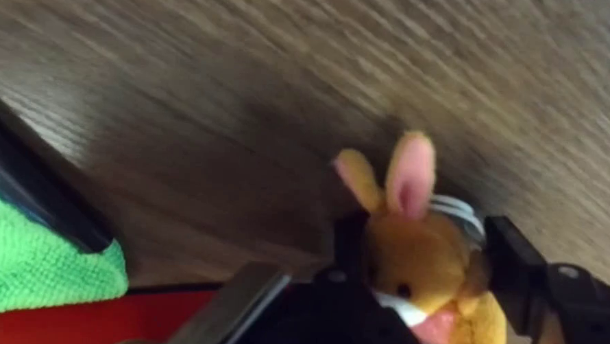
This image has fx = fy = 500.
range the brown toy seen at x=415, y=264 to pixel x=564, y=49 = 7.2 centimetres
